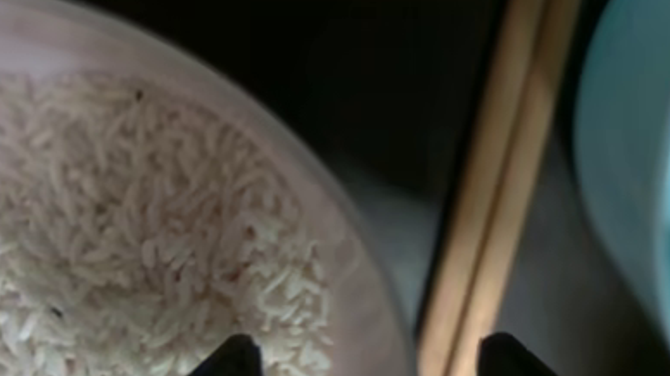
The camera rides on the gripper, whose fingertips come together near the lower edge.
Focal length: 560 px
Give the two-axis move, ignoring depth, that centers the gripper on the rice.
I'd say 6.0 centimetres left and 0.7 centimetres up.

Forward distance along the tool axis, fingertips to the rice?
1.2 centimetres in the pointing direction.

